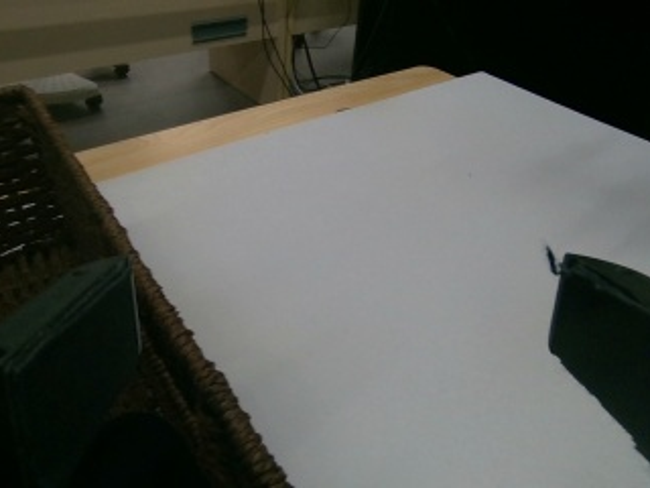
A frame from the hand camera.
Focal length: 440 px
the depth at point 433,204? 411 millimetres.
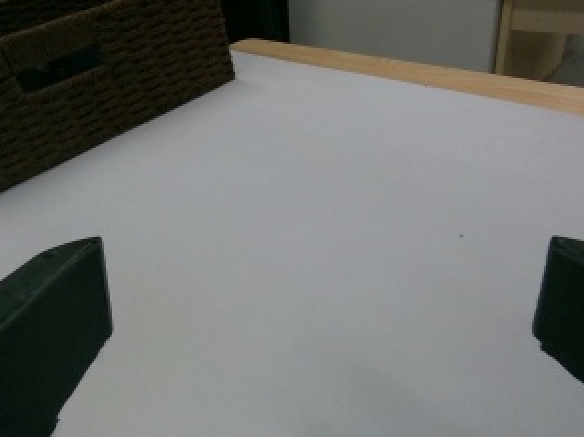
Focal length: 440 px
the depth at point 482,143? 342 millimetres.
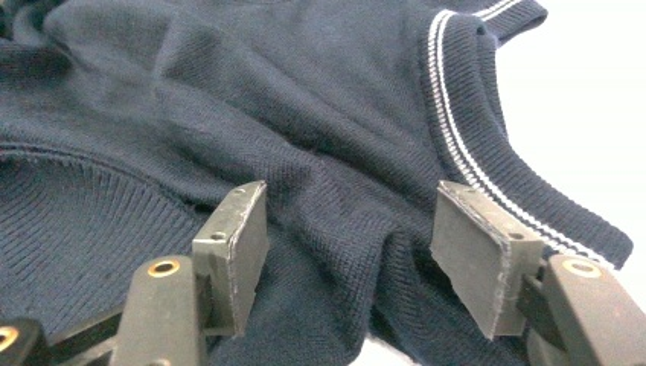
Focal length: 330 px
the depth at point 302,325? 120 millimetres.
